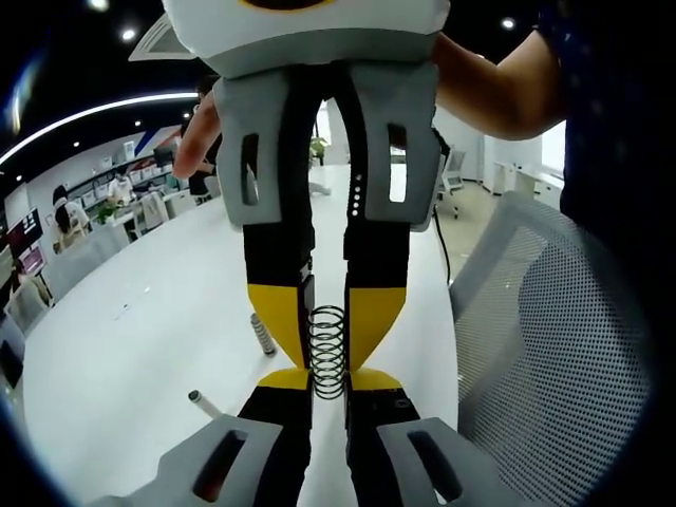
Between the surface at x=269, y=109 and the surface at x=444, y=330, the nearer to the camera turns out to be the surface at x=269, y=109.
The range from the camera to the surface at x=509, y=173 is 275 cm.
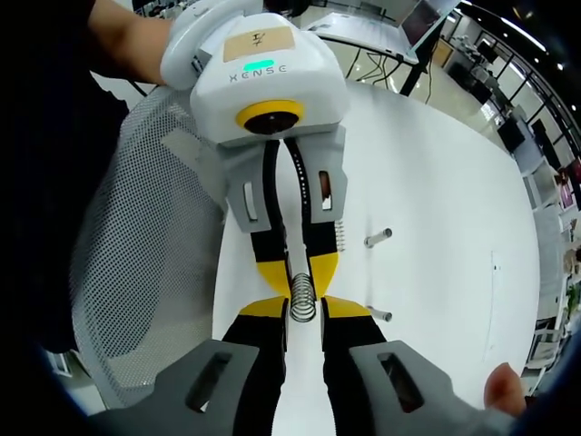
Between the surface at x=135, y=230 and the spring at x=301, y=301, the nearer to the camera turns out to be the spring at x=301, y=301.
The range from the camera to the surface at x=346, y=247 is 26 cm.
